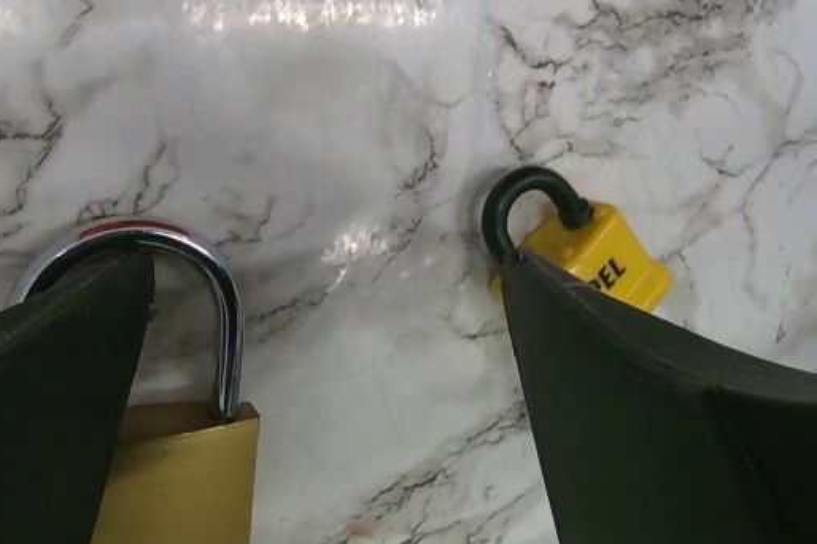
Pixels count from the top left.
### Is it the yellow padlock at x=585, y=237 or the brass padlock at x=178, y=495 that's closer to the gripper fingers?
brass padlock

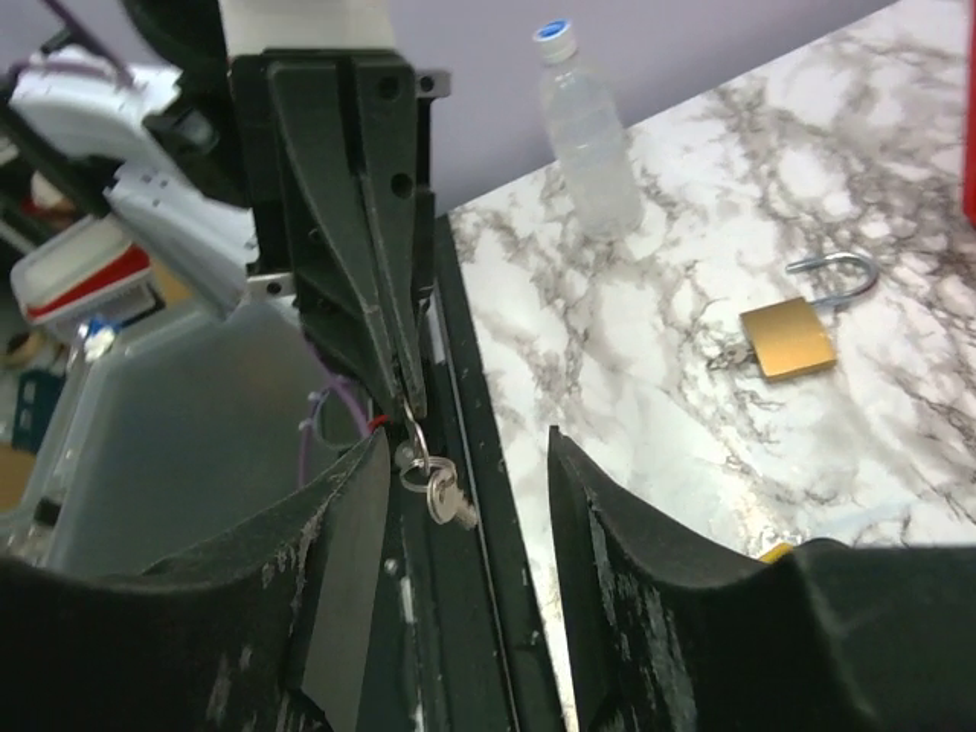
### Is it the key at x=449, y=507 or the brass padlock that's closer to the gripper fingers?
key

